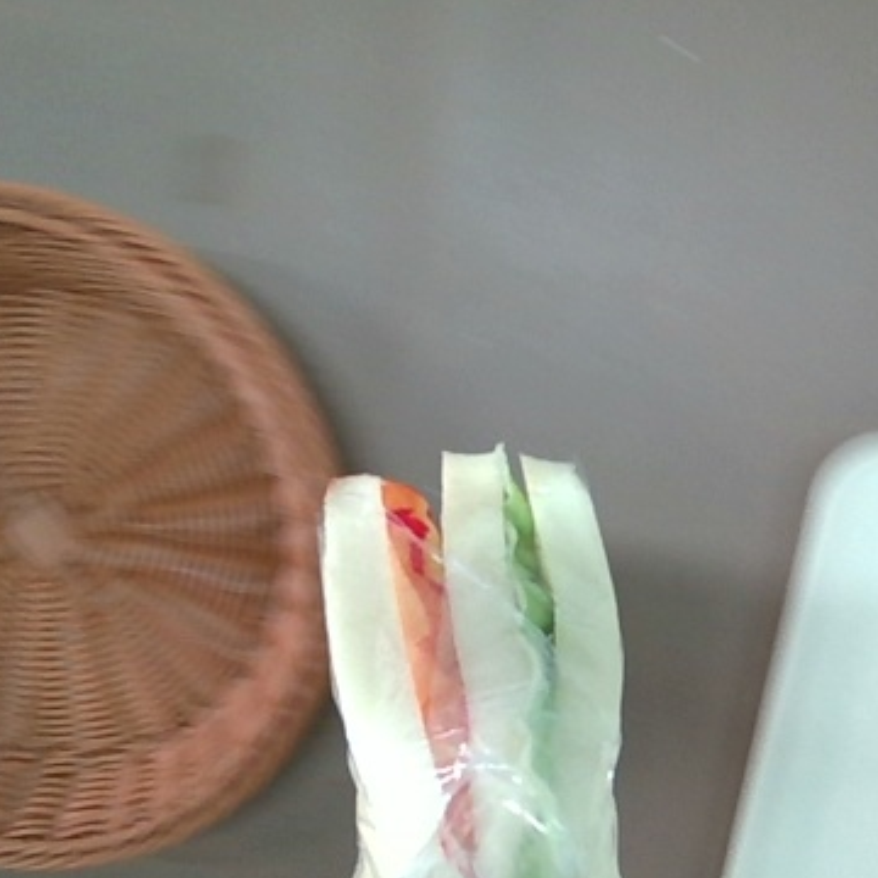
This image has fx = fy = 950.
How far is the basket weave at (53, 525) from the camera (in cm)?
40.4
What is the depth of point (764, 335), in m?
0.427
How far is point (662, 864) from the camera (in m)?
0.471
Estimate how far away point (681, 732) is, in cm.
45.9
